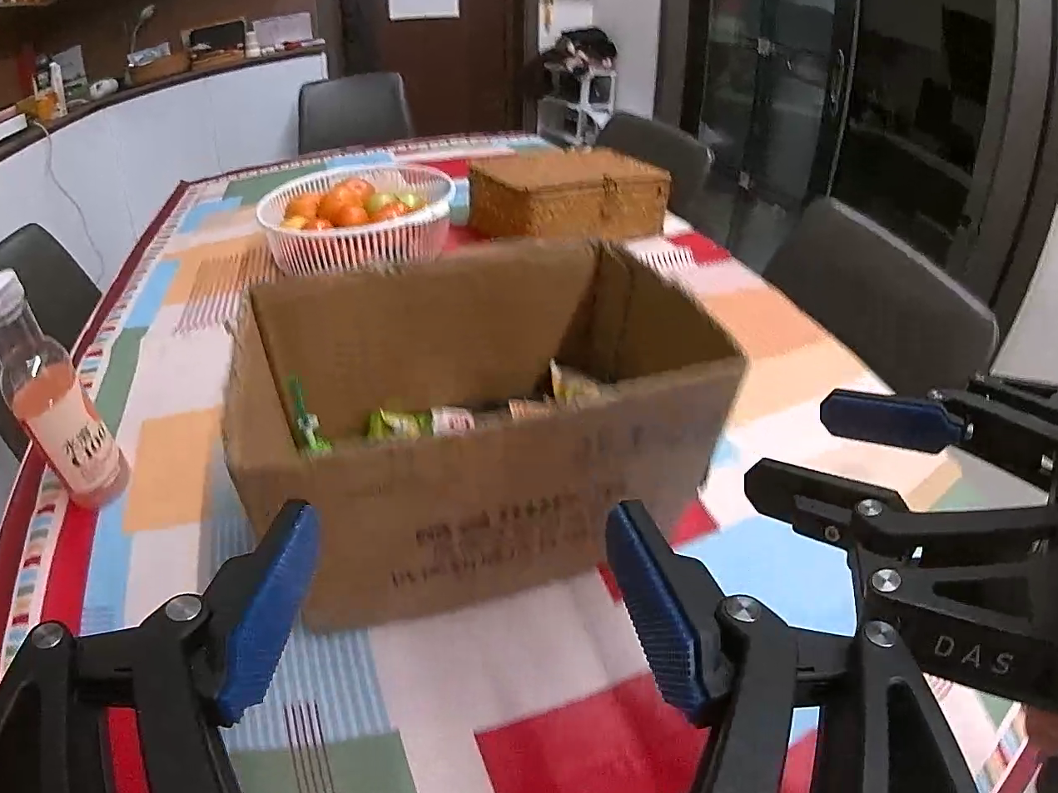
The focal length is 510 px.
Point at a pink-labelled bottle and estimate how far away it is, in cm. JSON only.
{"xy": [41, 386], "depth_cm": 26.3}
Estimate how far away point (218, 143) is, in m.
1.648
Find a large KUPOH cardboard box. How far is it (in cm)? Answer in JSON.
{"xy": [429, 525], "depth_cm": 21.1}
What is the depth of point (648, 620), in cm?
8.6
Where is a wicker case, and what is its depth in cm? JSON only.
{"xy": [553, 195], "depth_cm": 56.7}
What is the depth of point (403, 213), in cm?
58.6
